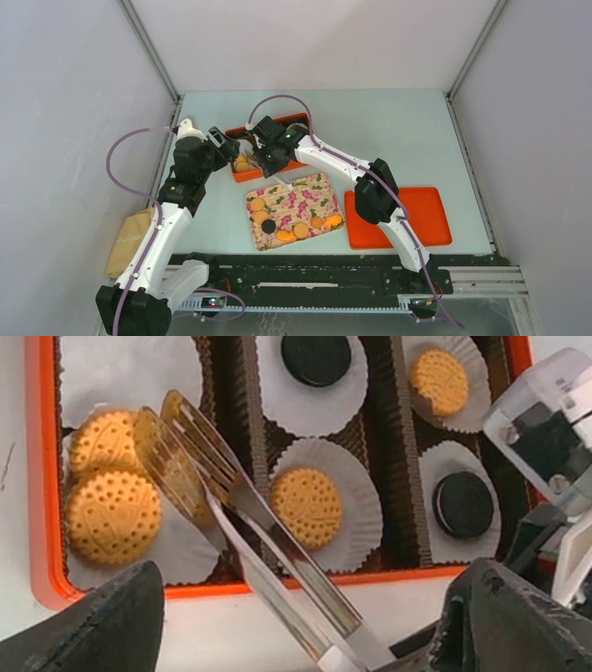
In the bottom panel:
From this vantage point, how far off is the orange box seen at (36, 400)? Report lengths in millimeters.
333
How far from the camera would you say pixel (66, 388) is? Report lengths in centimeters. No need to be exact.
35
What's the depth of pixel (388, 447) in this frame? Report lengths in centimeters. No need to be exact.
43
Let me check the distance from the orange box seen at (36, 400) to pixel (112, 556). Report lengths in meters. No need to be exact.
0.09
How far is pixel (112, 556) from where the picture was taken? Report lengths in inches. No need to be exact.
13
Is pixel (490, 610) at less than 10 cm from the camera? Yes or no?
no
